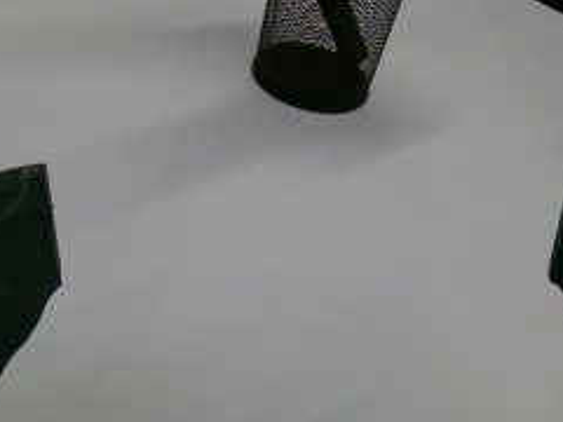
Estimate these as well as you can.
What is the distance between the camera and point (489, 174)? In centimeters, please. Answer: 31.9 cm.
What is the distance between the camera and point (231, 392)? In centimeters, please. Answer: 18.4 cm.
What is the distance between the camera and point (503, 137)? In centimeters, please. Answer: 35.6 cm.
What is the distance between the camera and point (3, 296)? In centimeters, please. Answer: 7.3 cm.
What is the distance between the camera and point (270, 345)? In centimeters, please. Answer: 20.0 cm.
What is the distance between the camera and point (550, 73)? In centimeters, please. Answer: 45.9 cm.
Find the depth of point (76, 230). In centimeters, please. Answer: 21.8 cm.
